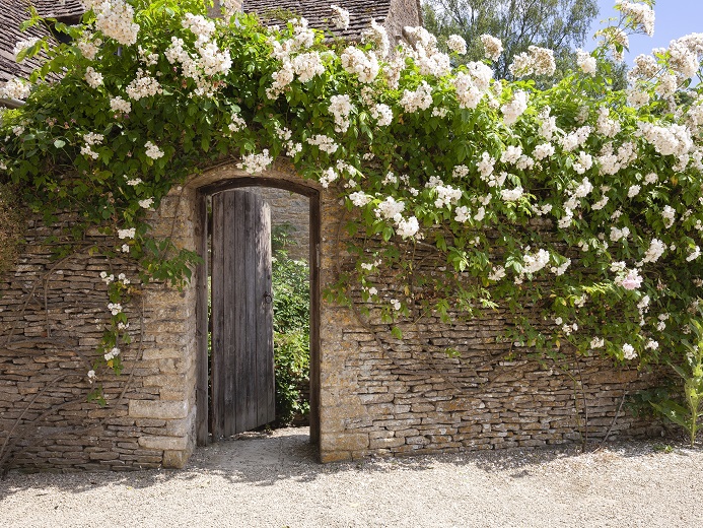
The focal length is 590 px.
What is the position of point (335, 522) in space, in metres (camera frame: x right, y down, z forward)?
(-0.10, 1.58, 3.58)

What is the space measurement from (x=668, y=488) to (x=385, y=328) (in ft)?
7.38

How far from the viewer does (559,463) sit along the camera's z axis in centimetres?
449

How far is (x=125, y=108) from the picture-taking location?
4046 mm

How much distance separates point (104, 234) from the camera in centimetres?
447

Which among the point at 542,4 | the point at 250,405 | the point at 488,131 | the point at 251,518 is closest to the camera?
the point at 251,518

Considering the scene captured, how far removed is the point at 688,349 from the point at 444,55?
3.20m

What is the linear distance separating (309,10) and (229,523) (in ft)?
26.8

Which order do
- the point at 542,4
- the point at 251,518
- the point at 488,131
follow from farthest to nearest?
the point at 542,4 > the point at 488,131 > the point at 251,518

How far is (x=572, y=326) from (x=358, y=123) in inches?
93.9

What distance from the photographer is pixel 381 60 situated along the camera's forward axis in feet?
14.5

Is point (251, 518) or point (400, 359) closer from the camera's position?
point (251, 518)

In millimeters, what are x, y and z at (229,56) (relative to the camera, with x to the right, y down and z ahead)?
(-823, -1403, 3979)

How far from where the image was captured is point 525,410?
490 centimetres

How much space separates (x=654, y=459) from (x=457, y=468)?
1.52 m

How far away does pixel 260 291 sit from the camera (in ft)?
20.3

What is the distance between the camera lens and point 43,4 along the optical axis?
928 centimetres

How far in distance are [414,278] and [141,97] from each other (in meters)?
2.39

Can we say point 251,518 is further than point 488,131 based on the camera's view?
No

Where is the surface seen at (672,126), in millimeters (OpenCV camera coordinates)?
(2523, -1082, 4572)

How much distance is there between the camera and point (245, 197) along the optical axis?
19.7 ft

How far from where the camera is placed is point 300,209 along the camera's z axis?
10117 millimetres

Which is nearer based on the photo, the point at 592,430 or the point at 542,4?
the point at 592,430
